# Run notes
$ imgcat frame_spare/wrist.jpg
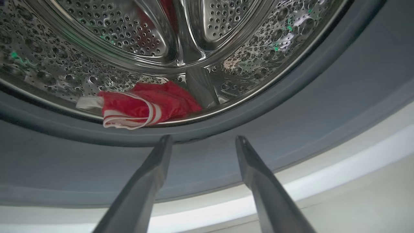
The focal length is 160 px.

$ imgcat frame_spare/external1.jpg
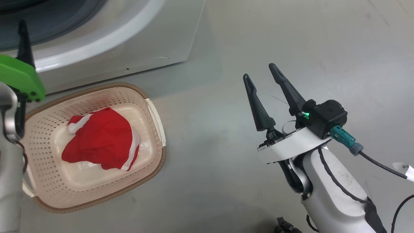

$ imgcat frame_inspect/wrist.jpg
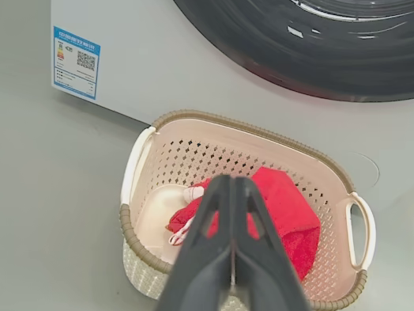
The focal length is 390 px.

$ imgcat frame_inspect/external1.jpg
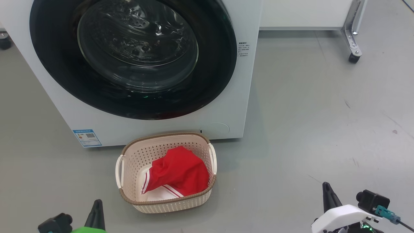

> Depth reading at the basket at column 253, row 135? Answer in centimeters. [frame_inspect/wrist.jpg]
Looks like 50.7 cm.
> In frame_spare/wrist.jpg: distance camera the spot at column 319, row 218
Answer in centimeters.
About 35.6 cm from the camera.
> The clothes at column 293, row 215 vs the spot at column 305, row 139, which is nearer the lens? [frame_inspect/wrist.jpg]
I'd say the clothes at column 293, row 215.
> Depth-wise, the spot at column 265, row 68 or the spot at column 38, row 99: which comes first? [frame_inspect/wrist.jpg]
The closer one is the spot at column 265, row 68.
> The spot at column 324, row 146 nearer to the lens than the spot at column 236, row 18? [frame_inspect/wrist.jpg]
no
